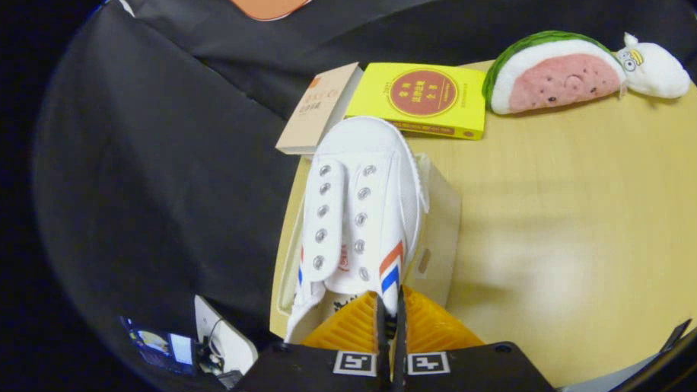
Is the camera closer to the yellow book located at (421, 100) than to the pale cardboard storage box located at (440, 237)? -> No.
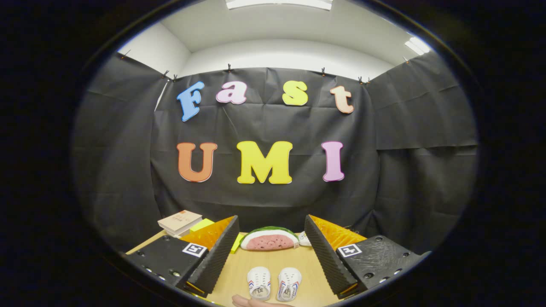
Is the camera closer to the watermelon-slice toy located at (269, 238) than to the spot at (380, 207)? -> Yes.
